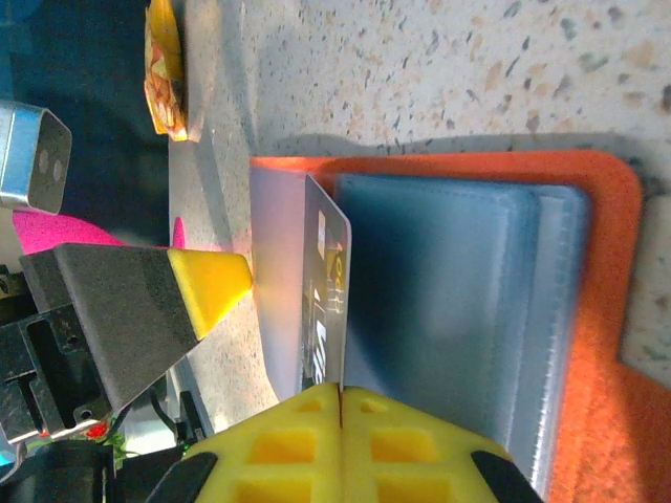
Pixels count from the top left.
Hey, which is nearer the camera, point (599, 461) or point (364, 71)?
Between point (599, 461) and point (364, 71), the one more in the foreground is point (599, 461).

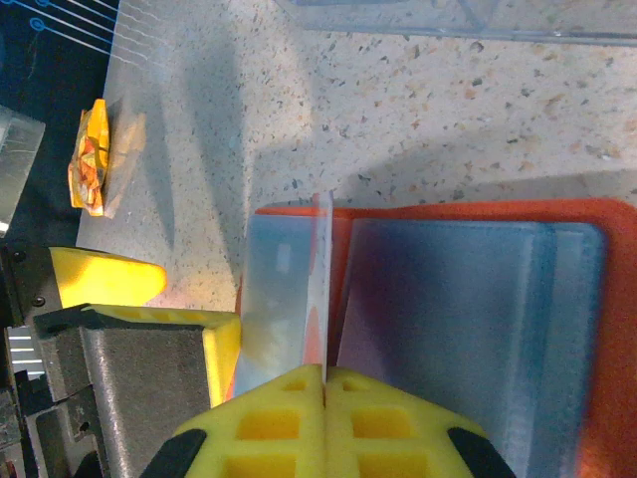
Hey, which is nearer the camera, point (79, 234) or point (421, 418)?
Between point (79, 234) and point (421, 418), the one more in the foreground is point (421, 418).

